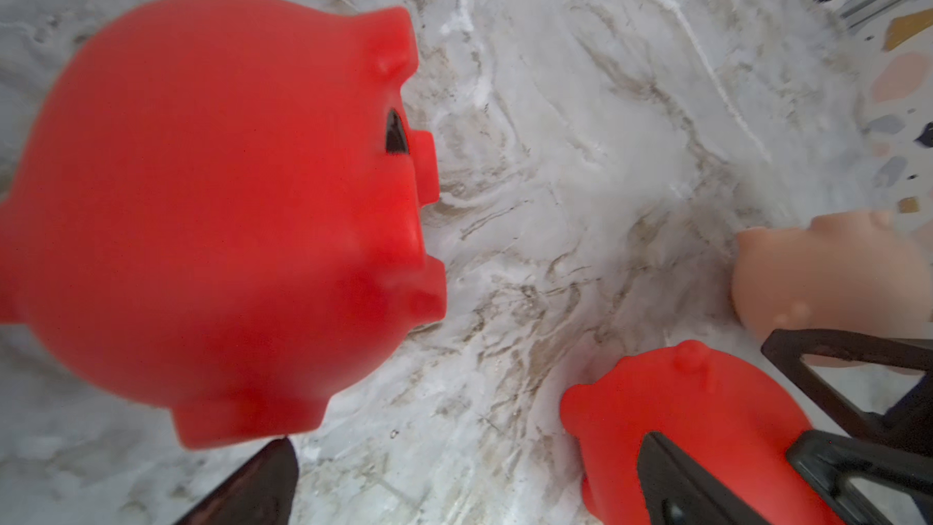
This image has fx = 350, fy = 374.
Should the end effector go left or right so it's aligned with the red piggy bank near <690, 392>?
Right
lateral offset of the peach-pink piggy bank near <842, 274> from the gripper fingers?
23.9 centimetres to the right
How far does the peach-pink piggy bank near <842, 274> lie from the point of view of this shot?
~22.3 centimetres
